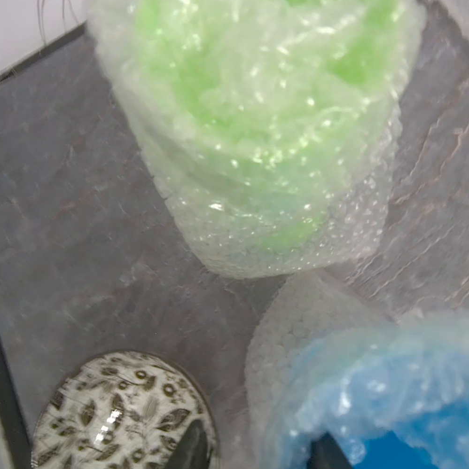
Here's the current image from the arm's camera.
Approach-axis distance from fingertips to the patterned jar at (121, 428), please. Measure in cm. Digits only.
Answer:
6.8
How should the TCP move vertically in its camera image, up or down, to point straight at the patterned jar at (121, 428)?
Answer:
down
Must the end effector translate rightward to align with the patterned jar at (121, 428)? True or false?
Answer:
False.
